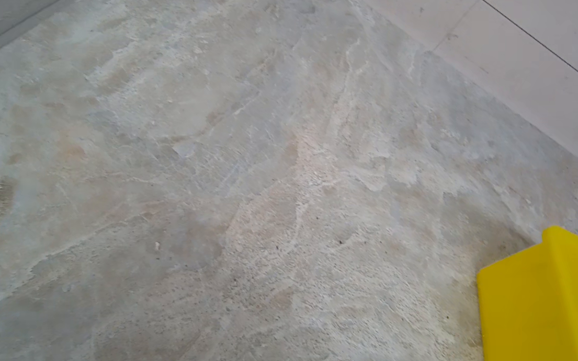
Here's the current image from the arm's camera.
Q1. The point at (249, 129) vs the point at (417, 65): is the first one farther from the camera? Reply YES or NO.
A1. NO.

Q2. The point at (68, 305) or the point at (412, 173), farther from camera?
A2. The point at (412, 173).

Q3. Camera-to-point at (362, 24) range?
A3. 18.3 in.

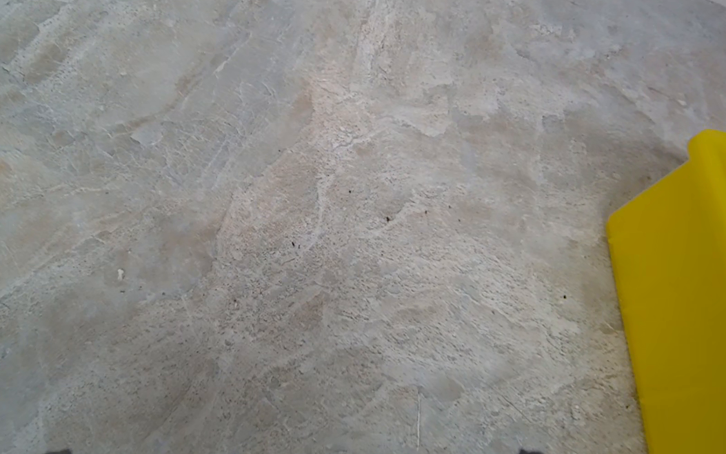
Q4. The point at (523, 204) or the point at (257, 348), farther from camera?
A4. The point at (523, 204).

Q5. Camera-to-point at (202, 434) range?
A5. 7.4 in.

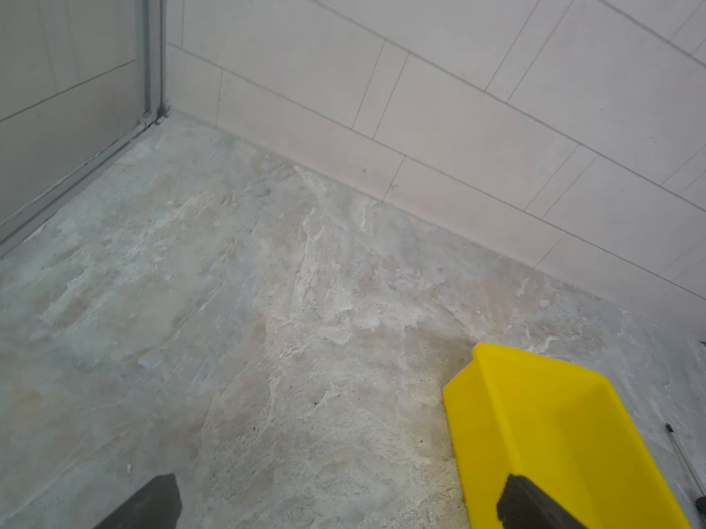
Q6. The point at (62, 180) or the point at (662, 504), farther from camera?
A6. The point at (62, 180).

Q7. Camera-to-point at (443, 217) range?
A7. 23.3 in.

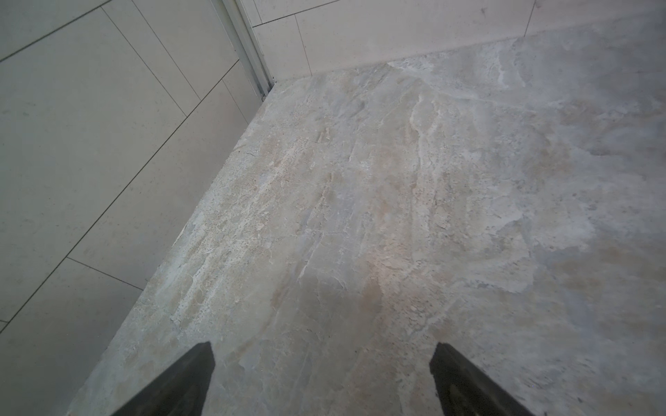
Q8. The point at (452, 361) or the point at (91, 361), farther from camera?
A8. The point at (91, 361).

Q9. Camera-to-point at (562, 29) range?
A9. 10.3 in.

